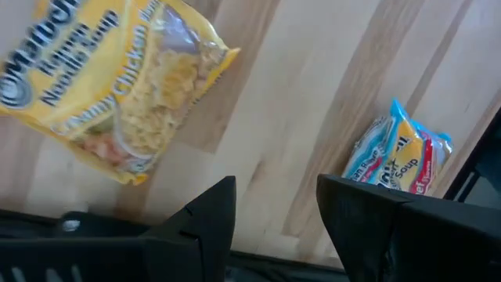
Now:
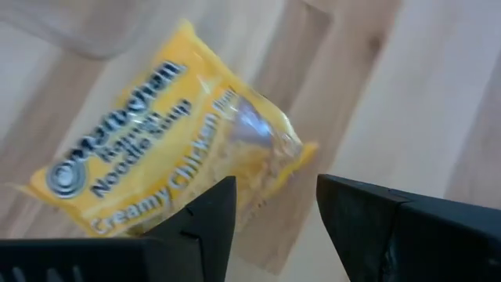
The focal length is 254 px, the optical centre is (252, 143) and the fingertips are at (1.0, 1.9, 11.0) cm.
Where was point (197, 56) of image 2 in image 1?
out of view
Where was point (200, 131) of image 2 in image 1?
[132, 43]
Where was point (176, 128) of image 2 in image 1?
[108, 40]
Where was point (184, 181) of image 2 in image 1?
[126, 88]
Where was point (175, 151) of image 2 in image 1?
[112, 62]
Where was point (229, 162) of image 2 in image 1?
[163, 70]
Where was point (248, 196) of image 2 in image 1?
[183, 96]
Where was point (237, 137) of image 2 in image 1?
[167, 46]
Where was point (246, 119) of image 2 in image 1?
[174, 29]
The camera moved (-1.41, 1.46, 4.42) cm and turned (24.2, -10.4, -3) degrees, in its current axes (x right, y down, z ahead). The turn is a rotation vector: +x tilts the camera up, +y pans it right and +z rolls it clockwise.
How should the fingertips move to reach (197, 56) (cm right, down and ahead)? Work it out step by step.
In image 1: out of view, so can't triangulate
Depth ~ 14.5 cm
Right of the camera = (x - centre x) * depth / focal length = (197 - 252) * 14.5 / 254 = -3.1 cm
Down from the camera = (y - centre y) * depth / focal length = (56 - 143) * 14.5 / 254 = -5.0 cm
Offset = (right, down, depth) - fingertips = (-3.1, -5.0, 14.5) - (1.0, 1.9, 11.0) = (-4.1, -6.9, 3.5) cm
Between the fingers? no
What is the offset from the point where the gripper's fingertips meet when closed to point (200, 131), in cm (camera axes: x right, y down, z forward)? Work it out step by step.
In image 1: (132, 43)
Lens distortion: small
Without the rotation = (132, 43) rotated by (-24.2, 10.4, 3) degrees = (193, 154)
Shift in y = 154 - 131 = 23 px
Pixels from centre = 154 - 143 = 11 px
Depth = (focal length * move down - pixels from centre * move ahead) / shift = (254 * 1.46 - 11 * 4.42) / 23 = (370.84 - 48.62) / 23 = 322.22 / 23 = 14.0 cm
Right of the camera = (x - centre x) * depth / focal length = (200 - 252) * 14.0 / 254 = -2.9 cm
Down from the camera = (y - centre y) * depth / focal length = (131 - 143) * 14.0 / 254 = -0.7 cm
Offset = (right, down, depth) - fingertips = (-2.9, -0.7, 14.0) - (1.0, 1.9, 11.0) = (-3.9, -2.6, 3.0) cm
Between the fingers? no
